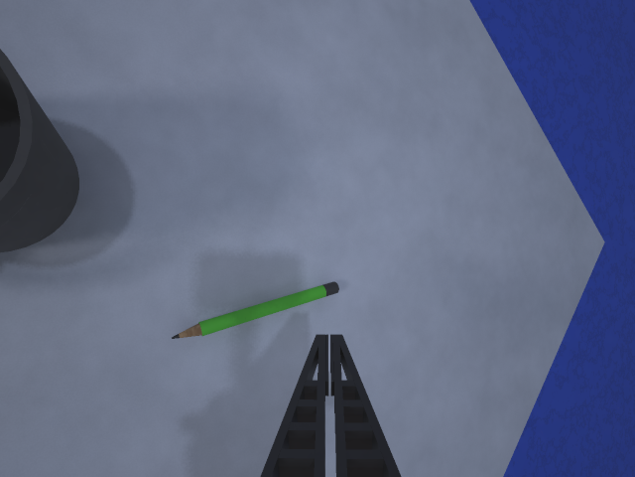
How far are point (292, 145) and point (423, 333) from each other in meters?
0.20

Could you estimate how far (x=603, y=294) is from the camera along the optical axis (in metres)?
2.26

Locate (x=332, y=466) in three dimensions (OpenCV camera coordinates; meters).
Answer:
(0.012, 0.179, 0.270)

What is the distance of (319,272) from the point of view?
0.27 m

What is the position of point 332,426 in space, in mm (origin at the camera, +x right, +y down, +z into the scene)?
(12, 148, 271)

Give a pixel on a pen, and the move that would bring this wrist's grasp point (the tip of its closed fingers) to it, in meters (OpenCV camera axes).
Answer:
(259, 311), offset (-0.045, 0.005, 0.085)

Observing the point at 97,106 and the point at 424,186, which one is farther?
the point at 424,186

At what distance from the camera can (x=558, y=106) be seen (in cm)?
207.7

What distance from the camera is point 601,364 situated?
222.2 centimetres

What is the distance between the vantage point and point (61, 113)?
0.20 meters

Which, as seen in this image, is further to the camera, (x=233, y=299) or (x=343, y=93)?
(x=343, y=93)

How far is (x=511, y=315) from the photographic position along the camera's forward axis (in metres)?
0.38

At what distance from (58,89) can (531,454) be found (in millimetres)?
2442

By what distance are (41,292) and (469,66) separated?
0.41m

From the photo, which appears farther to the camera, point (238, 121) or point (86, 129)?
point (238, 121)

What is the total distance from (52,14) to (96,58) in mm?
29

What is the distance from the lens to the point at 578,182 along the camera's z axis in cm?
216.2

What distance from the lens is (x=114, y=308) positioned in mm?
205
